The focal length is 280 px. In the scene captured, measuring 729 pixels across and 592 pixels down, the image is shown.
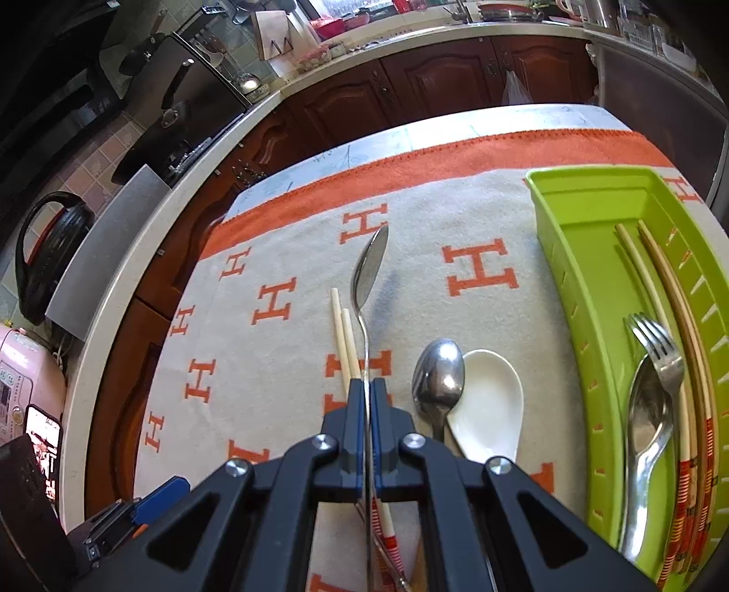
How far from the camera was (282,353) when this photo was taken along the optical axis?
20.9 cm

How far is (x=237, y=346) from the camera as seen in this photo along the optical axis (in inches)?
9.34

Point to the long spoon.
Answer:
(370, 264)

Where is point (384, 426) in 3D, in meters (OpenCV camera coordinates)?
(0.006, 0.038, 0.088)

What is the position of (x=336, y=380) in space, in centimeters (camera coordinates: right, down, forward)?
(-1.9, 4.4, 17.9)

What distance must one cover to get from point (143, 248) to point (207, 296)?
7.40 inches

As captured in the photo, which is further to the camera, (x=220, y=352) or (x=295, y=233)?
(x=295, y=233)

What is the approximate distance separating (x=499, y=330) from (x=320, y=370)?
0.389ft

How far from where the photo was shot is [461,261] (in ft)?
0.605

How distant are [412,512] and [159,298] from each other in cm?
48.1

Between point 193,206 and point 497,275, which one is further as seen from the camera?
point 193,206

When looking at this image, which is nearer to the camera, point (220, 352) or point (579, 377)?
point (579, 377)

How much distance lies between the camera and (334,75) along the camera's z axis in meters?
0.648

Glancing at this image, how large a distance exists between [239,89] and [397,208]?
1.023m

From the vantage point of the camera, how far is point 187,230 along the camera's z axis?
0.440m

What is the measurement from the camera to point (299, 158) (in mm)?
805

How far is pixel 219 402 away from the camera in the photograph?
21.3cm

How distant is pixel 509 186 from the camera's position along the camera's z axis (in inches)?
7.90
